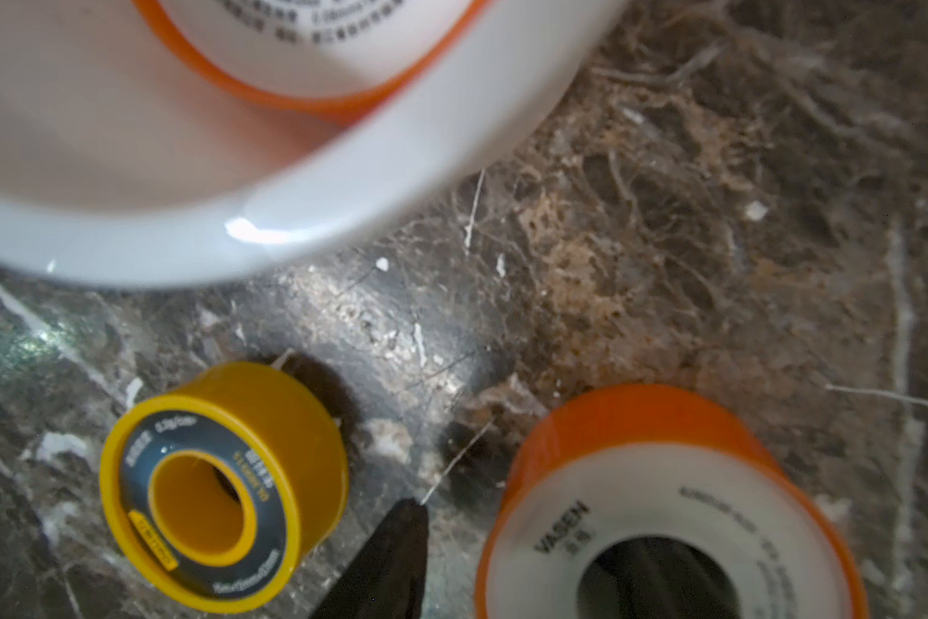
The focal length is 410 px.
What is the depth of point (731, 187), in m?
0.086
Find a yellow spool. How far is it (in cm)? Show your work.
Location: (222, 463)
Opposite edges: (137, 405), (306, 553)
Apparent span = √((306 - 137)² + (553 - 405)²) = 225 px
True span ≈ 5.1 cm
Distance = focal length · true span / apparent span = 410 · 5.1 / 225 = 9.3 cm
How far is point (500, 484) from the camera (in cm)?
10.5
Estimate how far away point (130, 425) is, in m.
0.095
